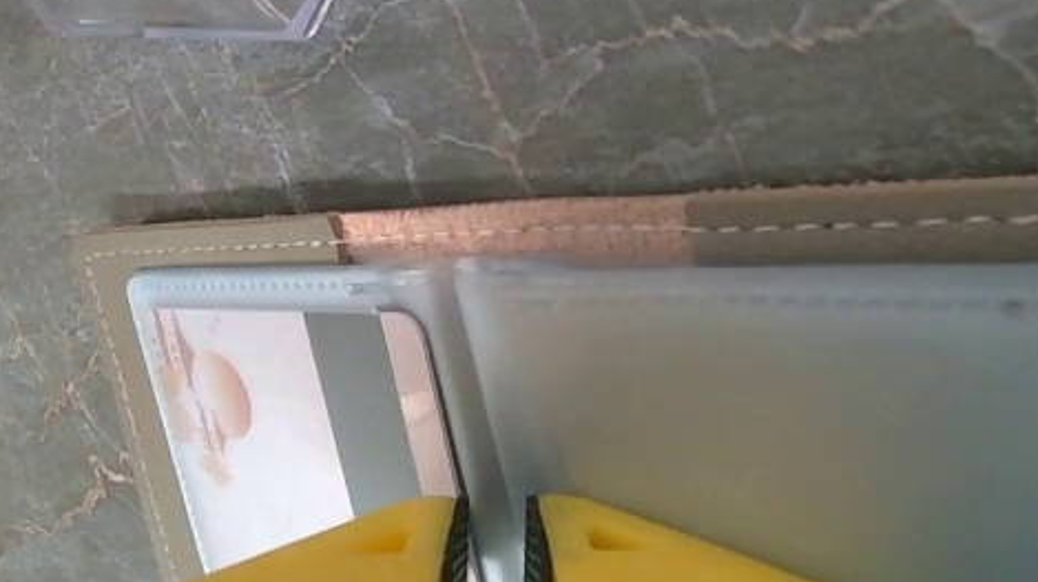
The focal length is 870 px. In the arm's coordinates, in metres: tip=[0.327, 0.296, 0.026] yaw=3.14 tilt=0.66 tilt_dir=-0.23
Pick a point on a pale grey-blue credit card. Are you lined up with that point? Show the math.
Pale grey-blue credit card: at (271, 448)
Where the gripper would land if it went straight down: (499, 532)
Offset right in the picture ≈ -0.035 m
Offset up in the picture ≈ -0.003 m
Picture right, in the arm's axes = (cos(yaw), sin(yaw)) = (cos(3.14), sin(3.14)) = (-1.000, 0.002)
Picture up, in the arm's axes = (-sin(yaw), cos(yaw)) = (-0.002, -1.000)
Move = offset right × picture right + offset up × picture up = -0.035 × (-1.000, 0.002) + (-0.003) × (-0.002, -1.000) = (0.035, 0.003) m
New position = tip + move = (0.327, 0.296) + (0.035, 0.003) = (0.362, 0.299) m
Distance to move = √(0.035² + 0.003²) = 0.035 m
Lined up (within 0.02 m)? 0.035 ≥ 0.02, so no
